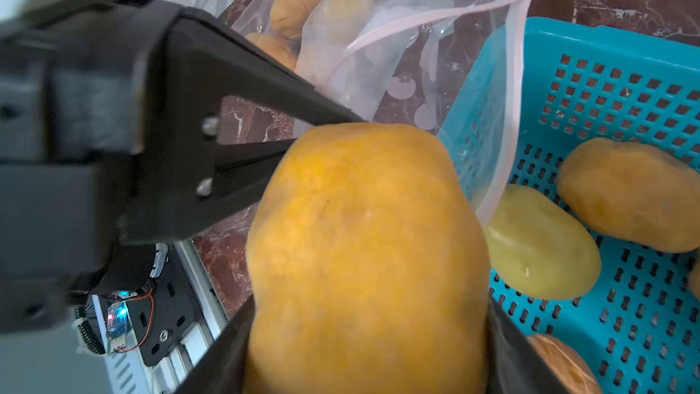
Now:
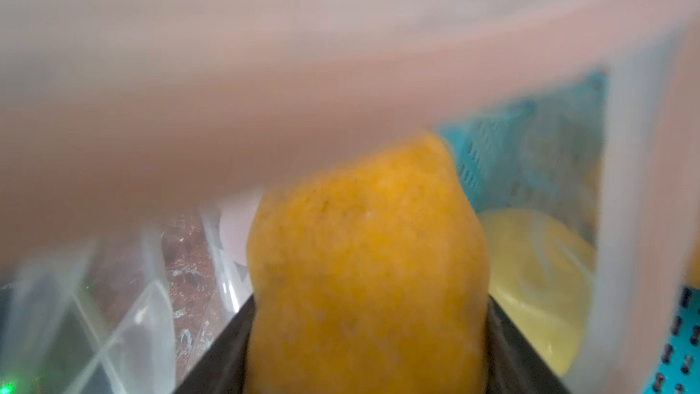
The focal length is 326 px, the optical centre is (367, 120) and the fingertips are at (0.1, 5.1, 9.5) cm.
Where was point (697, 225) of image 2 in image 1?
[624, 188]
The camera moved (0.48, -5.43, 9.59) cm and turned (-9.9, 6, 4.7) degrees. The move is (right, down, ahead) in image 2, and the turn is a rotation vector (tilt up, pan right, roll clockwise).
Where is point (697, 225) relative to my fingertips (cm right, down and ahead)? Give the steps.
Match in image 1: (624, 188)
Lens distortion: small
With the camera's turn undone = (624, 188) rotated by (9.9, -6, -4.7) degrees = (572, 110)
Shift in x = 572 - 697 = -125 px
Pixels from centre = 572 - 367 = 205 px
Depth = (focal length * move right - pixels from centre * move ahead) / shift = (326 * 0.48 - 205 * 9.59) / (-125) = (156.48 - 1965.95) / (-125) = -1809.47 / (-125) = 14.5 cm
Right of the camera ≈ 14.7 cm
Down from the camera ≈ 4.4 cm
Offset = (right, down, depth) - fingertips = (14.7, 4.4, 14.5) - (0.1, 5.1, 9.5) = (14.6, -0.7, 5.0) cm
Between the fingers? no
